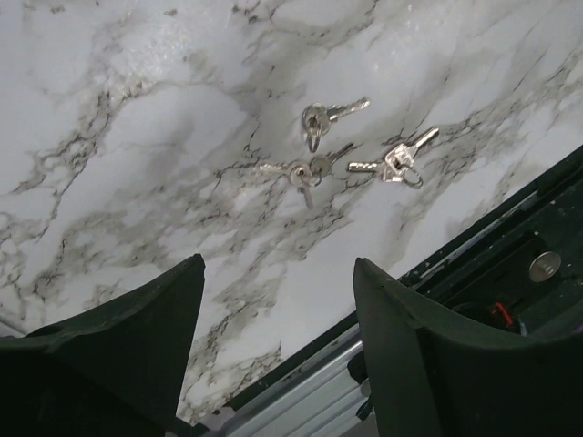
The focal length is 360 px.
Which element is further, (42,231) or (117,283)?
(117,283)

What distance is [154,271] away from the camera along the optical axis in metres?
0.247

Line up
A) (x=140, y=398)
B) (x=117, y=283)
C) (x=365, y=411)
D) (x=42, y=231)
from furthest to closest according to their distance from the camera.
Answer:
(x=365, y=411) → (x=117, y=283) → (x=42, y=231) → (x=140, y=398)

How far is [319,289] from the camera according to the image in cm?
28.0

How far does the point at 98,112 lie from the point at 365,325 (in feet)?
0.603

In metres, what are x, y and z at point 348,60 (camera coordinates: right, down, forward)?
(0.032, -0.096, 0.210)

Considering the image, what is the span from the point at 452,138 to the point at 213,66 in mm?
163

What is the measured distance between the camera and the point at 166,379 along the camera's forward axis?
0.320 ft

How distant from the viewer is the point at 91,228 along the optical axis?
0.739ft

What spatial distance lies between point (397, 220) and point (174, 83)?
17.6cm

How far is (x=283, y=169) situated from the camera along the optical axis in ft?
0.759

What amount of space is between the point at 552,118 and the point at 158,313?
288 millimetres

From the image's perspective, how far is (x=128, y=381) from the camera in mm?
75

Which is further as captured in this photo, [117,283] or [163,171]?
[117,283]

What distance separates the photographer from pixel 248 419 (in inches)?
13.19

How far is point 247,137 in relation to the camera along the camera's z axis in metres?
0.219

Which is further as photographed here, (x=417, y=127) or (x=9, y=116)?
(x=417, y=127)

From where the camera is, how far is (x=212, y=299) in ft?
0.870

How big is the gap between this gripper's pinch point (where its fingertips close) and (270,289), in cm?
12.7

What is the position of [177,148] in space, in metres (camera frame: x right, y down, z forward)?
(-0.070, -0.045, 0.214)

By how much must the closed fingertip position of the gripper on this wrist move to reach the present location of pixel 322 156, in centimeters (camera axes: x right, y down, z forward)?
(2.5, -6.2, 8.4)

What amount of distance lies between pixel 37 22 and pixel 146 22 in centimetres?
5.1

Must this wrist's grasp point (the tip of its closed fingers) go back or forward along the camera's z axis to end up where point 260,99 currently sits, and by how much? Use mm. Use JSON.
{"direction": "forward", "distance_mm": 62}

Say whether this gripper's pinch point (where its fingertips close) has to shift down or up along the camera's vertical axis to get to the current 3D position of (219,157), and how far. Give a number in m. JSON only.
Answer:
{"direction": "up", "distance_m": 0.059}

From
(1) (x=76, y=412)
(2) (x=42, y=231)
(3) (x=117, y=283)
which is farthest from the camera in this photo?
(3) (x=117, y=283)

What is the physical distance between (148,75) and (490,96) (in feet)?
0.708

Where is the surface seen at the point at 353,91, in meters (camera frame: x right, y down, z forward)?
(0.037, -0.081, 0.218)
